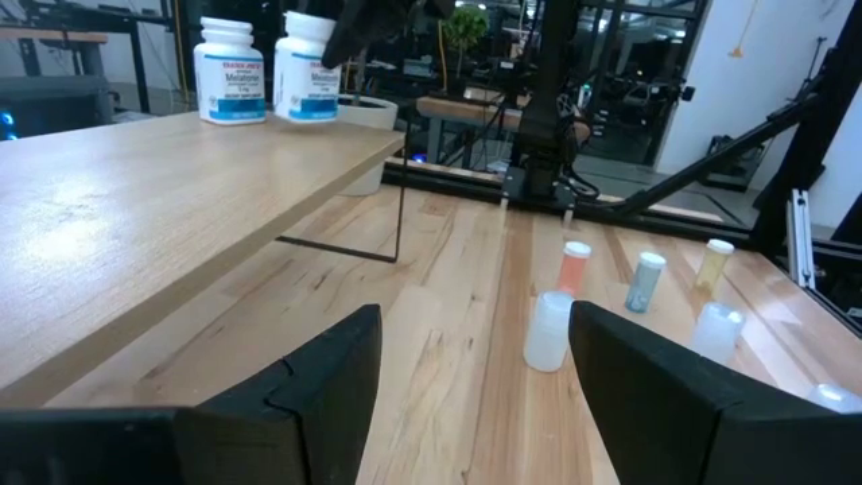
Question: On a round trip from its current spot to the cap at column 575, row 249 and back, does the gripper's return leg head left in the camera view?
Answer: yes

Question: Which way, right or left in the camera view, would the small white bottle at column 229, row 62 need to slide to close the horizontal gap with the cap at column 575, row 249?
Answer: right

